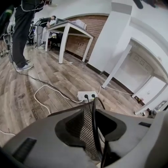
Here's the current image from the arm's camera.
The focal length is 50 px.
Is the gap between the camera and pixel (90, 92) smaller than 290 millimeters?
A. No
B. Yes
A

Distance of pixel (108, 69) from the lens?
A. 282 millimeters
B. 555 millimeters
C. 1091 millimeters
C

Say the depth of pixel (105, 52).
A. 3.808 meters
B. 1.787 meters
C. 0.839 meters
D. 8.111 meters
C

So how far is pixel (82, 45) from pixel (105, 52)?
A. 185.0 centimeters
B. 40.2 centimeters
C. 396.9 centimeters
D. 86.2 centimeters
D

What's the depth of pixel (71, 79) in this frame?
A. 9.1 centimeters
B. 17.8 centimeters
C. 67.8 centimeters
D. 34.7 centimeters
C

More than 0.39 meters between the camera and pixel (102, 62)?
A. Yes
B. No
A

